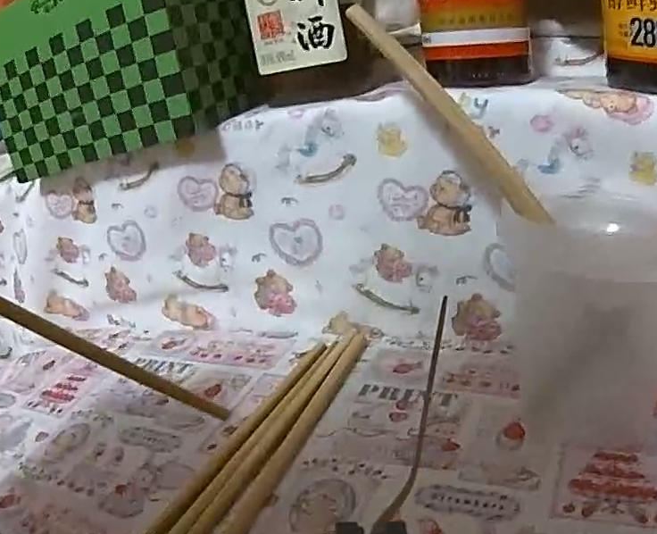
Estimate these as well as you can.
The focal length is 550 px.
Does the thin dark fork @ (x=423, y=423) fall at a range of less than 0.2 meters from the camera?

no

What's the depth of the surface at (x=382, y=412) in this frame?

About 0.268 meters from the camera.

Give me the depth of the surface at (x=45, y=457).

The camera is 0.280 meters from the surface at (x=45, y=457).

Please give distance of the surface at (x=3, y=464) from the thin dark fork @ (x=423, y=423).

It's about 0.256 meters.

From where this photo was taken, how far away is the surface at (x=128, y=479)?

0.251 meters from the camera.

